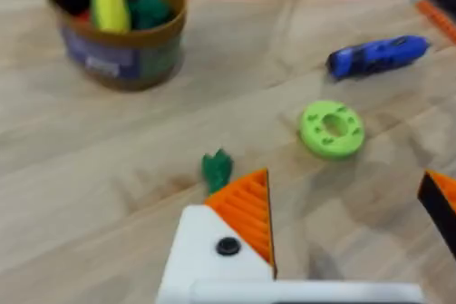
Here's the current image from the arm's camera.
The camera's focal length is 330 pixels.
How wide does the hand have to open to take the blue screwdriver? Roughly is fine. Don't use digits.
five centimetres
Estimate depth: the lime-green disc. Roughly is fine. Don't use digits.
forty-six centimetres
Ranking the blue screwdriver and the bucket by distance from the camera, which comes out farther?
the blue screwdriver
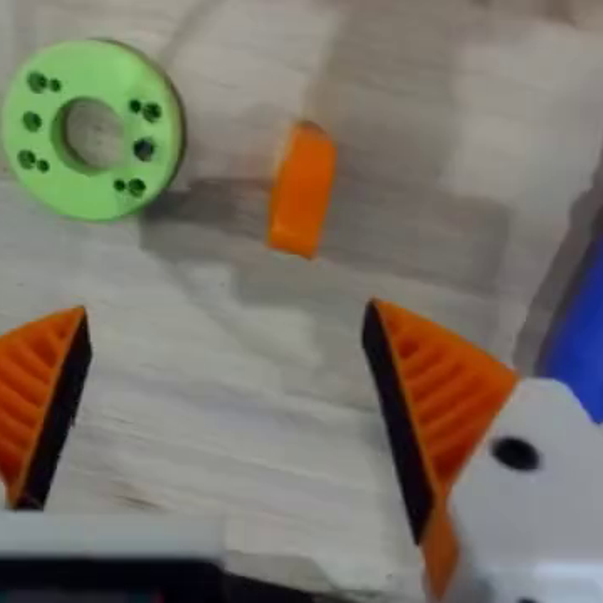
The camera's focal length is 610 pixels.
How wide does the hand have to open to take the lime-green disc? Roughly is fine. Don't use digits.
nine centimetres
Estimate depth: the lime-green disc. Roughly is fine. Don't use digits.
twenty-nine centimetres
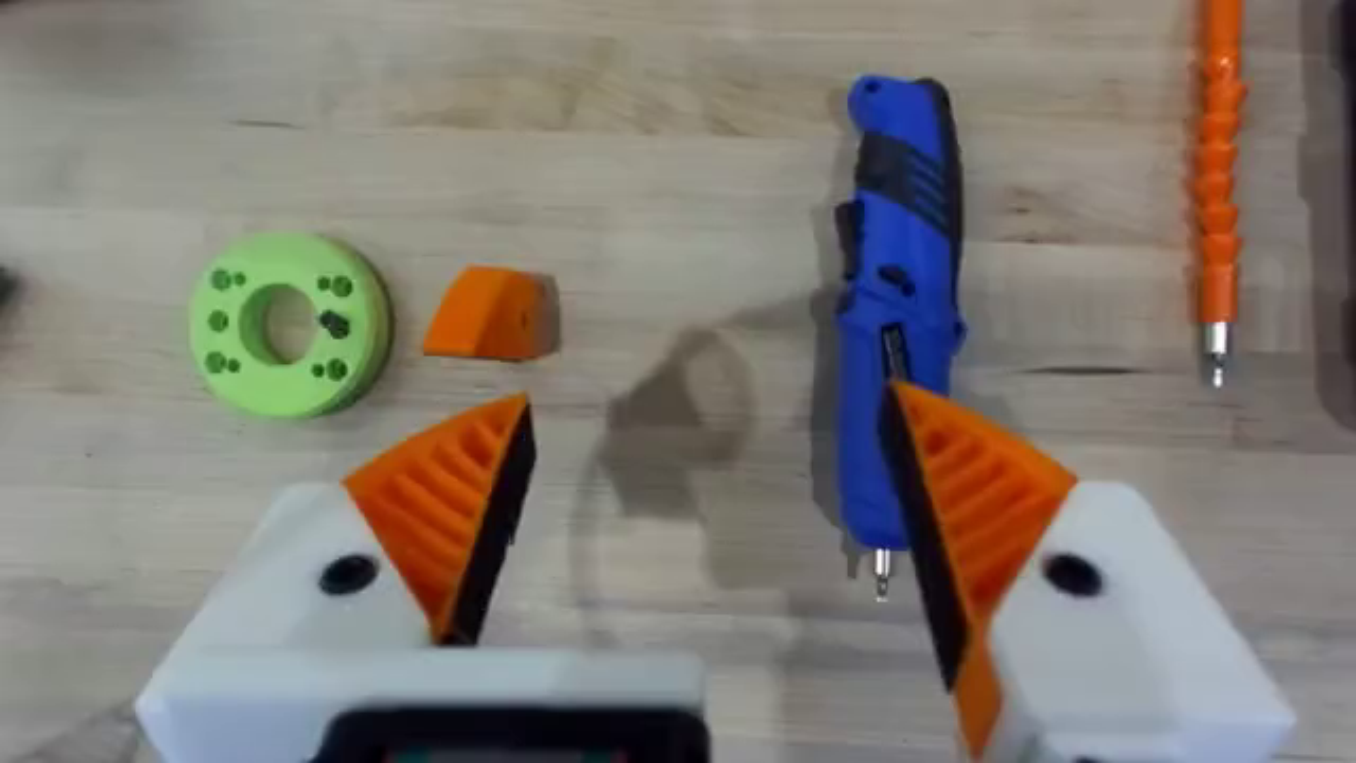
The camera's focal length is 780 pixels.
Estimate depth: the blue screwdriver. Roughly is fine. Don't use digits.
thirty-two centimetres
